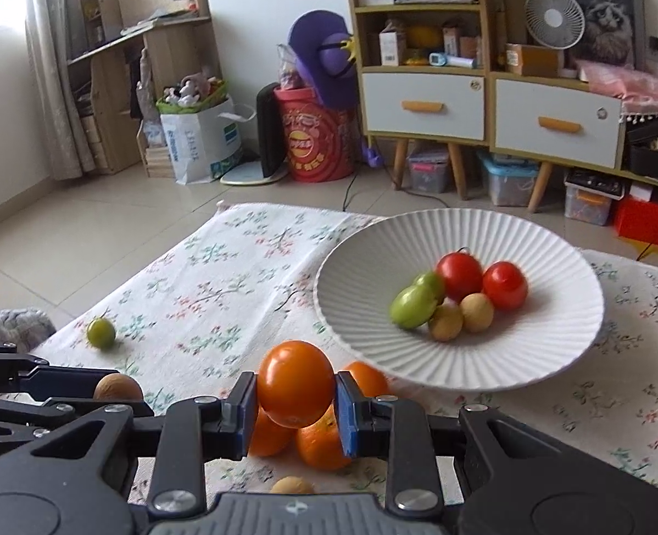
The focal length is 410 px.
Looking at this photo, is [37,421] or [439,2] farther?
[439,2]

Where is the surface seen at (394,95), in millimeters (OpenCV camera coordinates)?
(195, -498, 1108)

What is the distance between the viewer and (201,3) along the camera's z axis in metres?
1.480

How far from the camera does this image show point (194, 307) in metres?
0.354

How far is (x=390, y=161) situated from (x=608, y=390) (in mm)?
1169

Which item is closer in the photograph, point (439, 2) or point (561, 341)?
point (561, 341)

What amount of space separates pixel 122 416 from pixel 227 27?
1.824 metres

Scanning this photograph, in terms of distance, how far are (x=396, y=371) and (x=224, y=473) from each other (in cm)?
11.7

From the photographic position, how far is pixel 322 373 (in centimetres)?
13.2

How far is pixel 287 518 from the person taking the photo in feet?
0.167

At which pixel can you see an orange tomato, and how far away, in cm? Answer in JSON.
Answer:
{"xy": [294, 383], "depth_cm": 12.8}

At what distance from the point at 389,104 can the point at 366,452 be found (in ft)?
3.857

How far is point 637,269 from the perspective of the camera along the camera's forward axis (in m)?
0.322

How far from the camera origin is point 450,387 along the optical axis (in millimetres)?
197

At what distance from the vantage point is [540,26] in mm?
898

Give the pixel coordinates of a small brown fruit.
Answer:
[291,486]

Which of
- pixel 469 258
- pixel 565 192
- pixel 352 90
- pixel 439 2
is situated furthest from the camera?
pixel 352 90

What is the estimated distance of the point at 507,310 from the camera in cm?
27.7

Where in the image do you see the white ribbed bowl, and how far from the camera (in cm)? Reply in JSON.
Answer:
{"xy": [568, 347], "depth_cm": 21.2}

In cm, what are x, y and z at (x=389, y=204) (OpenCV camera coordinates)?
(18.7, -19.3, 123.7)
